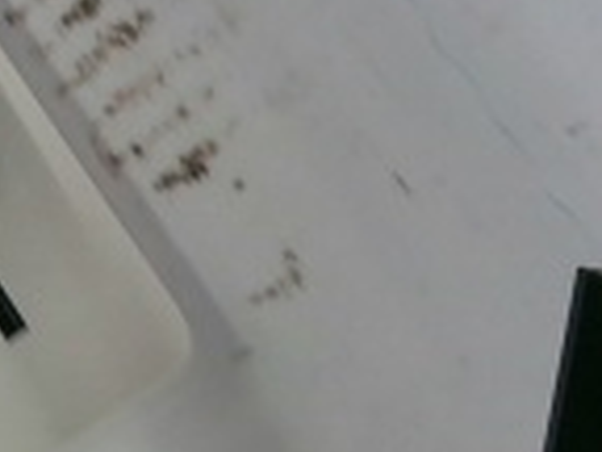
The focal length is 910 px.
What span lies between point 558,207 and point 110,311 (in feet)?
0.336

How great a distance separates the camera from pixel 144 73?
0.211m

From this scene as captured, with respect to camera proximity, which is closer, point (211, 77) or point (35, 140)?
point (35, 140)

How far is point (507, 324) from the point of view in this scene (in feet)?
0.687

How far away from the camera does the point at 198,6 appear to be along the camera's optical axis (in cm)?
21.5

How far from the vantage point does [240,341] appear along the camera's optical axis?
0.202 m

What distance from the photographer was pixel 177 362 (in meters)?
0.171

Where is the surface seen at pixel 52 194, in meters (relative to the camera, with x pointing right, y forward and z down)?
(-0.049, 0.174, -0.006)

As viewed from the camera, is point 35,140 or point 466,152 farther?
point 466,152

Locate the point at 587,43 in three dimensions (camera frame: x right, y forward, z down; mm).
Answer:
(61, 224, -39)

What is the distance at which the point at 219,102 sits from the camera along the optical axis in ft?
0.694

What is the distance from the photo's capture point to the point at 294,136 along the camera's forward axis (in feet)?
0.696

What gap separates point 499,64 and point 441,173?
28mm

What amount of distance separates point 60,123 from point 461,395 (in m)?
0.107

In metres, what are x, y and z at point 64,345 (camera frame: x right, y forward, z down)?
(-0.045, 0.169, 0.023)

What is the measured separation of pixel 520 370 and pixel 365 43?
0.261 feet

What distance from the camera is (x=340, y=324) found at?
0.205 meters

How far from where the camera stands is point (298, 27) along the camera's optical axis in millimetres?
217

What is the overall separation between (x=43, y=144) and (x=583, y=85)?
0.120 meters
